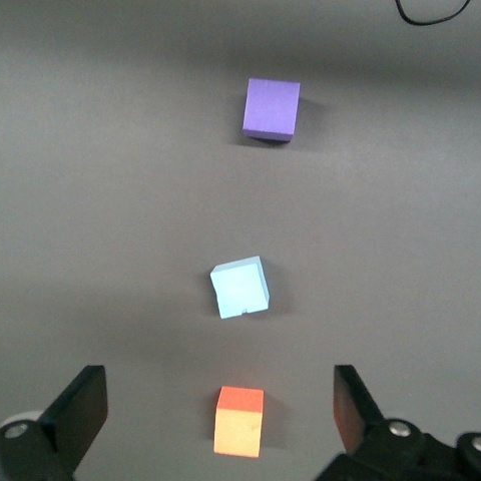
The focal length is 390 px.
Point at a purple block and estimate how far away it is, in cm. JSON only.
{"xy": [272, 99], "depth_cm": 45.9}
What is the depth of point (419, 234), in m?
0.52
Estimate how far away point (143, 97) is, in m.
0.52
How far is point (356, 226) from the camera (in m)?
0.52
